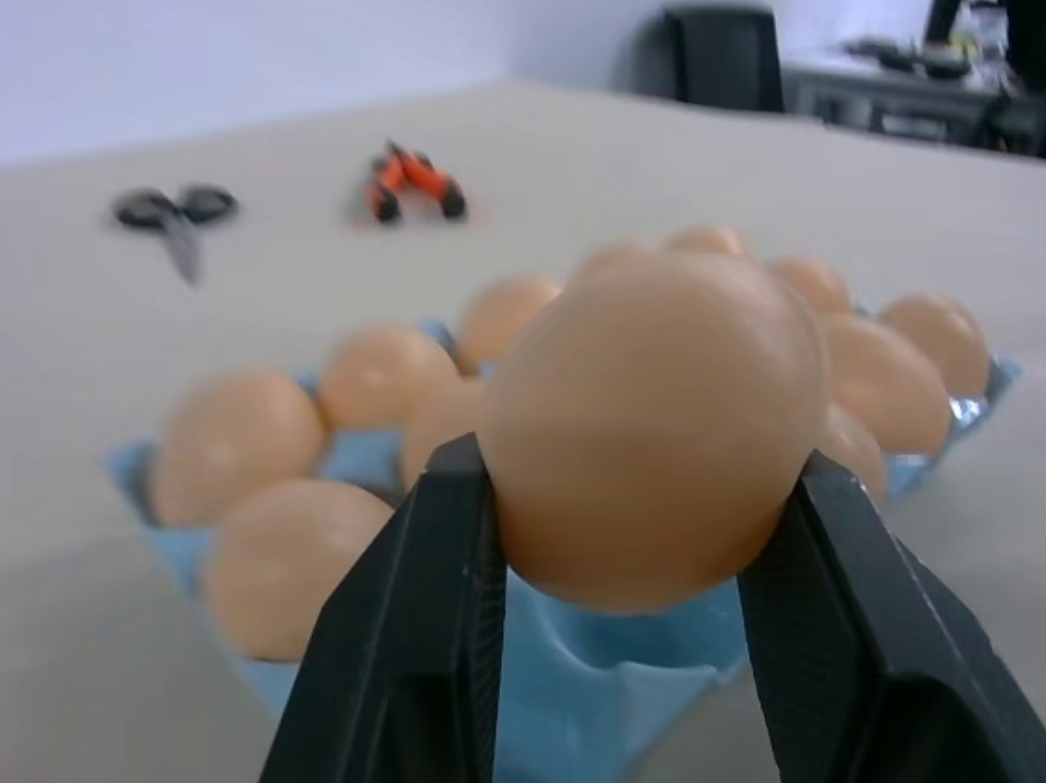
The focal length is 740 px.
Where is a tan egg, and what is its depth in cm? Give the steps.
Location: (250, 431)
Opposite edges: (150, 483), (311, 400)
Size in pixels = √((311 - 150)² + (483 - 400)²) = 181 px
Actual size ≈ 4.1 cm
Depth = focal length × actual size / size in pixels = 740 × 4.1 / 181 = 16.8 cm
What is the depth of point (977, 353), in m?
0.218
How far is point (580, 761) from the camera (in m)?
0.104
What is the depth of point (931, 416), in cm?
18.9
